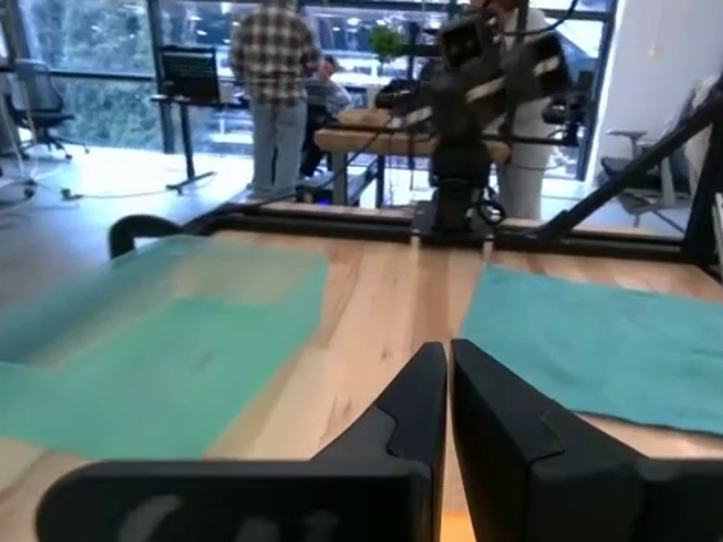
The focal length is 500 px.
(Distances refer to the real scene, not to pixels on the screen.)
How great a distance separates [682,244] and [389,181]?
7.778ft

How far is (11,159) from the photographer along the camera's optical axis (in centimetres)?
418.2

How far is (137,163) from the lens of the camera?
4707 millimetres

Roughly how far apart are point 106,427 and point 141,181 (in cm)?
422.3

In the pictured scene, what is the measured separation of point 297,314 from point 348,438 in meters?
0.402

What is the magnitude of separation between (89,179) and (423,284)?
4281 millimetres

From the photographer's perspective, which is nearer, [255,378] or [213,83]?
[255,378]

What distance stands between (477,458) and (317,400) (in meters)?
0.333

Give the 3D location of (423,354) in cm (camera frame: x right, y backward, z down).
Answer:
(1.2, -9.5, 1.6)

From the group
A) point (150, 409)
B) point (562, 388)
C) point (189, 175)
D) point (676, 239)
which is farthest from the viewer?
point (189, 175)

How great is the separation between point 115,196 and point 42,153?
4.502ft

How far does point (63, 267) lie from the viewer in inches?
109.54

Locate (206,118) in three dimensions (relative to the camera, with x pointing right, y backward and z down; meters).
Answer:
(-1.358, -4.481, -1.343)

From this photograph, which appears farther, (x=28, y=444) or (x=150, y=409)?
(x=28, y=444)

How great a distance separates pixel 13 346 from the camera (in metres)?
0.388

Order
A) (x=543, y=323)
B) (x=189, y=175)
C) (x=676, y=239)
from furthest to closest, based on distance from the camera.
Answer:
1. (x=189, y=175)
2. (x=676, y=239)
3. (x=543, y=323)

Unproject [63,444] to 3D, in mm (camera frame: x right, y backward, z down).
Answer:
(-197, -340, 115)

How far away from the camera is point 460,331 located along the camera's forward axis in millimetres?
510

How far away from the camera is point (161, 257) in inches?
21.21

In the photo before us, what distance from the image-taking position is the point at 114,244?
2.295 ft

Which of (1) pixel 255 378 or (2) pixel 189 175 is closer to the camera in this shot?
(1) pixel 255 378

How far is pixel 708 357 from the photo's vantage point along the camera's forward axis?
0.457m

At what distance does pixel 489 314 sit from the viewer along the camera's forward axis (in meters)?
0.541
